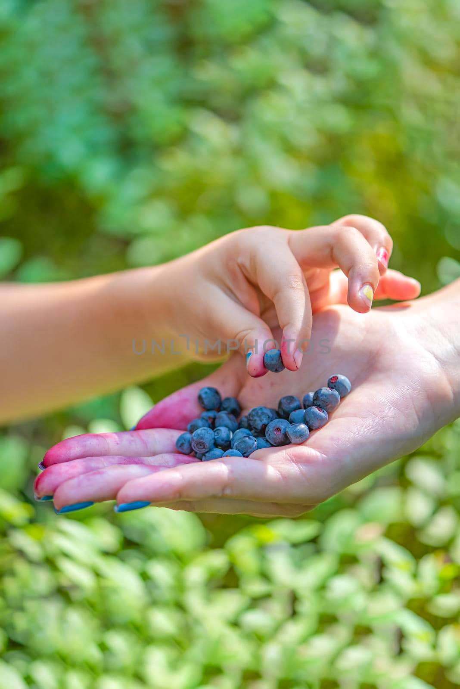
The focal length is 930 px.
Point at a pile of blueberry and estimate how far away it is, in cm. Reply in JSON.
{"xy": [258, 422], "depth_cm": 39.6}
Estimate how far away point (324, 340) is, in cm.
41.2
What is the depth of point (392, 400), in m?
0.368
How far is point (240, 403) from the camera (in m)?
0.421
